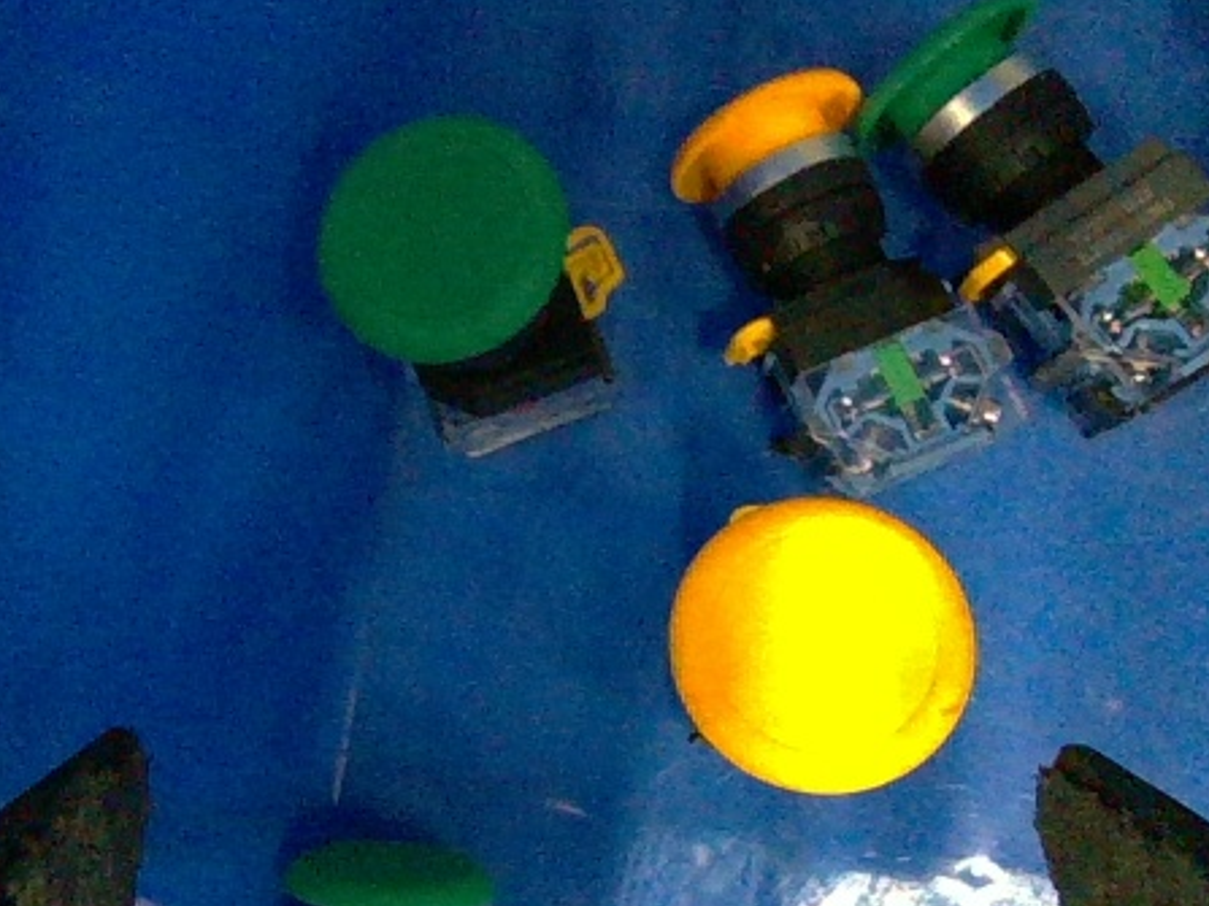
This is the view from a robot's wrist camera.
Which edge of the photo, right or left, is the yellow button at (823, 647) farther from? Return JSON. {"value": "left"}
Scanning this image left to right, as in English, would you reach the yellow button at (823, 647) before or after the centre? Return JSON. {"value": "after"}
